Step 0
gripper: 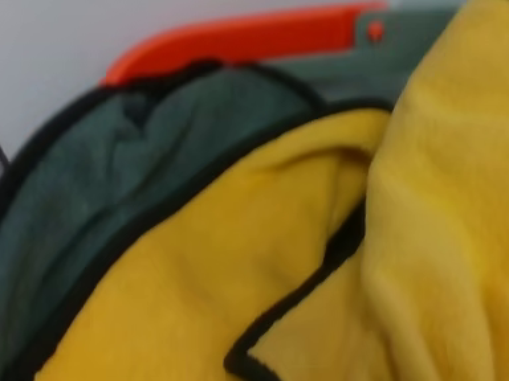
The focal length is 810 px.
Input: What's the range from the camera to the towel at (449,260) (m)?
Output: Looks like 0.281m.
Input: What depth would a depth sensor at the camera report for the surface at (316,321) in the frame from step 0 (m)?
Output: 0.326m or so.
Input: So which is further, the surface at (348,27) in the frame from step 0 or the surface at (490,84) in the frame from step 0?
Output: The surface at (348,27) in the frame from step 0.
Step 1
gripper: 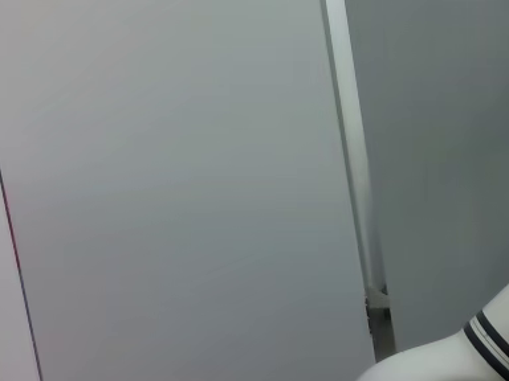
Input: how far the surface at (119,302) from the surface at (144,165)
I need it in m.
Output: I get 0.166m.
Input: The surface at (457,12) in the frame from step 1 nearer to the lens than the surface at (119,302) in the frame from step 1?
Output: nope
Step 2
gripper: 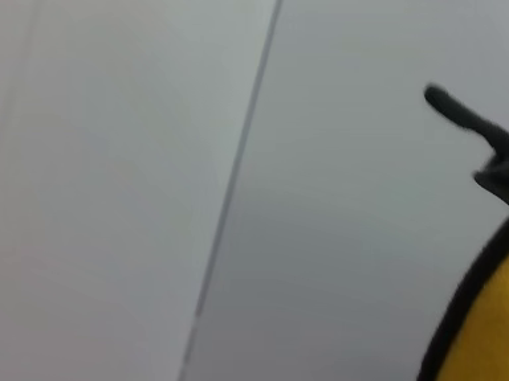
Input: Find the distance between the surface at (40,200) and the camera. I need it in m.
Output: It's 0.725m away.
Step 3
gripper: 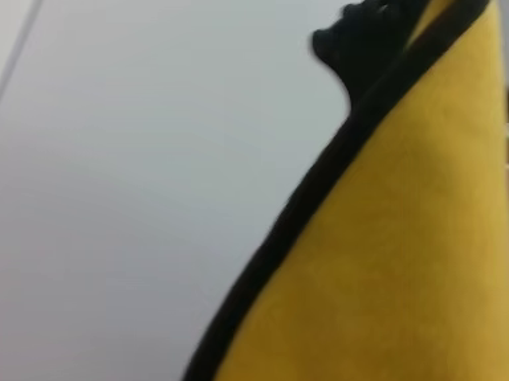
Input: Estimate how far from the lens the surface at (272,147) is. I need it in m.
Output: Looks like 0.847m.
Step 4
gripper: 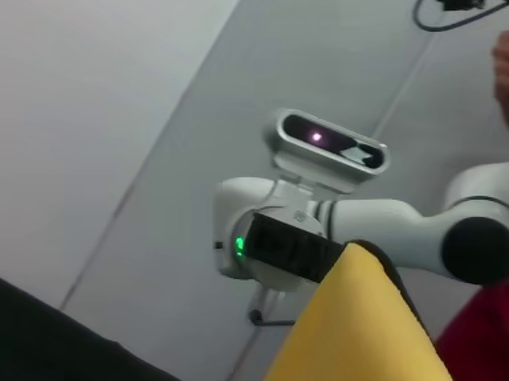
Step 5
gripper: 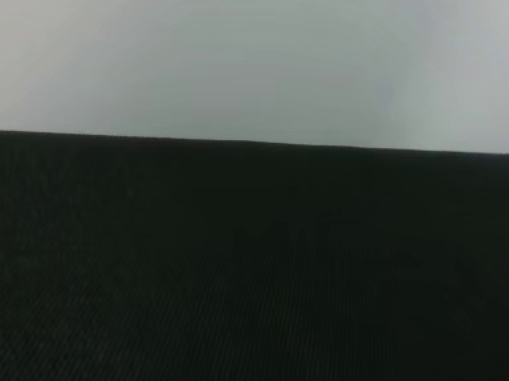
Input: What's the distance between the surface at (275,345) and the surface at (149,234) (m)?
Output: They're about 0.086m apart.
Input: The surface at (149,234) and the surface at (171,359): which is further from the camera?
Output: The surface at (149,234).
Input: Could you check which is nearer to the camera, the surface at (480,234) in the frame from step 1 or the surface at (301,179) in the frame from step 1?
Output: The closer one is the surface at (301,179) in the frame from step 1.
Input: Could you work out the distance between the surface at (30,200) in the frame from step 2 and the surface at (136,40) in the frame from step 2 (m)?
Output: Just about 0.192m.
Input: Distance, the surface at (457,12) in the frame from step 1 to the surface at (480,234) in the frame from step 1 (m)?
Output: About 0.396m.
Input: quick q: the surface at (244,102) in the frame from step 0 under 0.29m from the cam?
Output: nope
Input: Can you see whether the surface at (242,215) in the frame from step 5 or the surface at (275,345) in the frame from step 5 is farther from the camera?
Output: That's the surface at (242,215) in the frame from step 5.
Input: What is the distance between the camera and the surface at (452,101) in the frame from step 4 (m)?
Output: The surface at (452,101) in the frame from step 4 sits about 1.418m away.
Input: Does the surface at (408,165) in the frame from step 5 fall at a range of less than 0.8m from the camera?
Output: yep
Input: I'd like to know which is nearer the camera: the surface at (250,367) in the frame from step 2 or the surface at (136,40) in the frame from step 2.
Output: It looks like the surface at (136,40) in the frame from step 2 is nearer.
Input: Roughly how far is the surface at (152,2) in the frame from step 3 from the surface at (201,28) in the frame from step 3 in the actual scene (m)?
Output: Somewhere around 0.060m.
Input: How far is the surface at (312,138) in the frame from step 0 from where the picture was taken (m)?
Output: Around 0.416m.
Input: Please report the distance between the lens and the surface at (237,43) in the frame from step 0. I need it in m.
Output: Approximately 0.462m.
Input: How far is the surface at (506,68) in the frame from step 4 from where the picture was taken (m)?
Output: That's 0.894m.
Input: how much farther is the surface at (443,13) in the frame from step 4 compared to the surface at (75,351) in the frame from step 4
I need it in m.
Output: 0.601m, approximately.
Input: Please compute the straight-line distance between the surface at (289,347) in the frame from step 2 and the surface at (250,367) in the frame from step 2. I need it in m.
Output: Looks like 0.053m.
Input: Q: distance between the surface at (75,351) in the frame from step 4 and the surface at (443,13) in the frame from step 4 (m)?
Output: The distance is about 0.929m.
